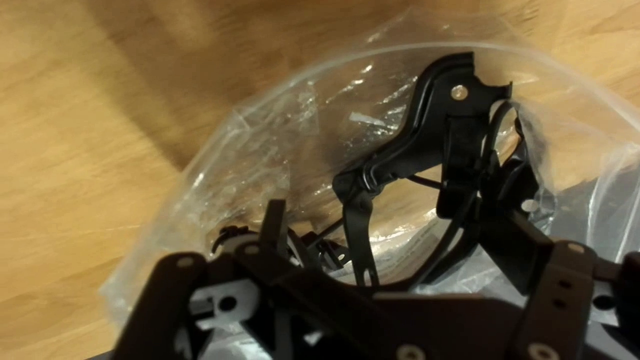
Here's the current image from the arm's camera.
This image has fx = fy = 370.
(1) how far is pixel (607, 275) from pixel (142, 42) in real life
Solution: Best guess: 17.9 centimeters.
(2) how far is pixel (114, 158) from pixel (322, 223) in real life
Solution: Best guess: 13.0 centimeters.
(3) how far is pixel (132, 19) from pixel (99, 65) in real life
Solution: Best guess: 2.4 centimeters.
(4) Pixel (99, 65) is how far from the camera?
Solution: I'd estimate 14.3 centimeters.
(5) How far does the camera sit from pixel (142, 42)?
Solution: It's 14.1 centimeters away.
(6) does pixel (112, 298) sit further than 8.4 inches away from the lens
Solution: yes
